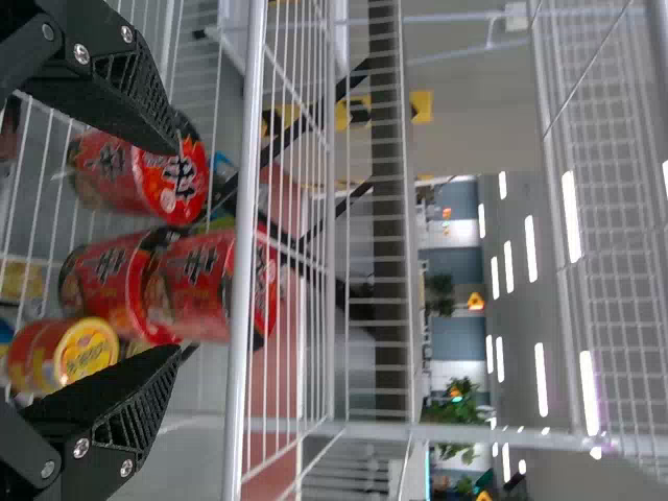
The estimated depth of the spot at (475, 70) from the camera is 160 centimeters.
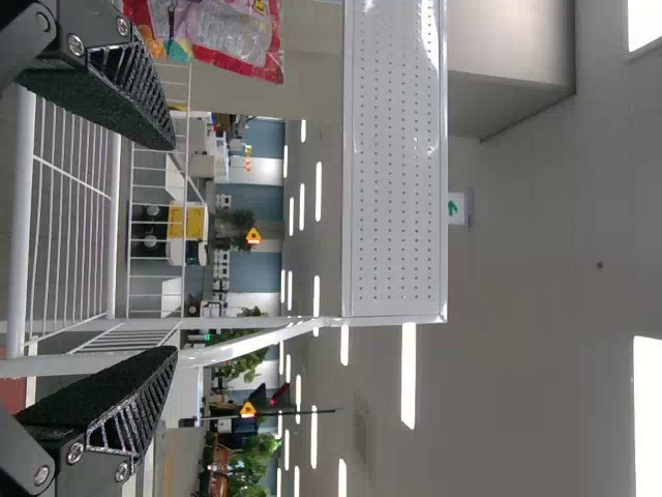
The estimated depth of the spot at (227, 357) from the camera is 40 centimeters.
